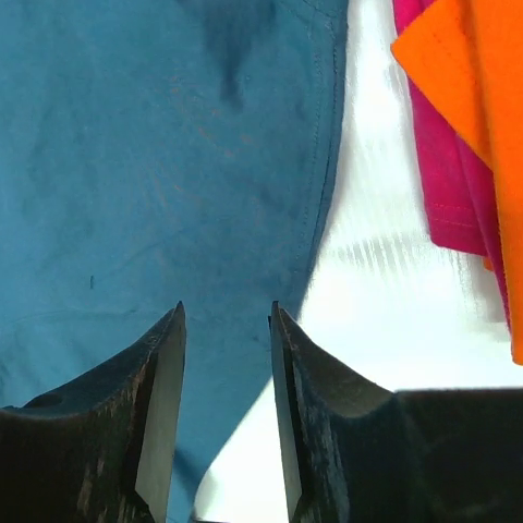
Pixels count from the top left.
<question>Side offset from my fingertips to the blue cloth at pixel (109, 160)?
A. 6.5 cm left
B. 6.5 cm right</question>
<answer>A.</answer>
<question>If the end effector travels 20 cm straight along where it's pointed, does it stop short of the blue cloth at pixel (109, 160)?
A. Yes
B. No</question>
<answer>B.</answer>
